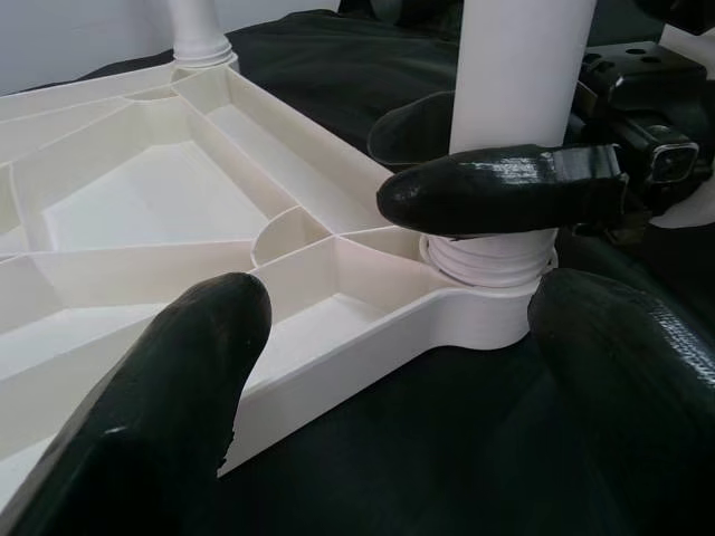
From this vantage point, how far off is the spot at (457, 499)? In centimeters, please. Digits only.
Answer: 15.1
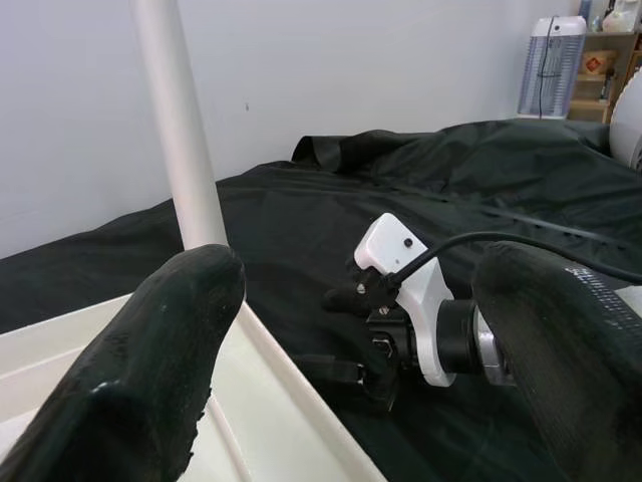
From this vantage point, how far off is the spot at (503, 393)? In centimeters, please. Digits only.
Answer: 28.6
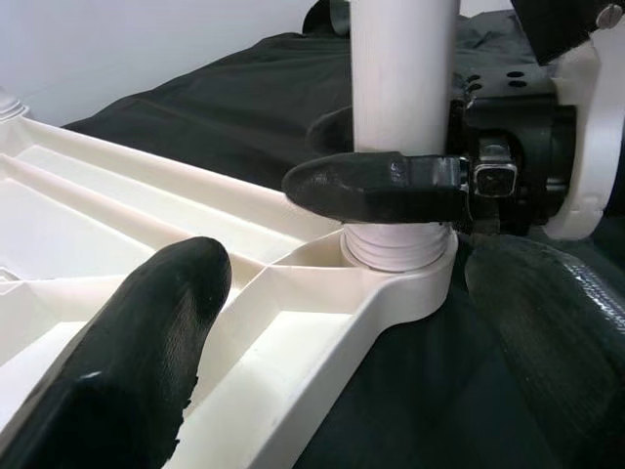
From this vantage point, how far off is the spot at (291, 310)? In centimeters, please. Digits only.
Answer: 19.4
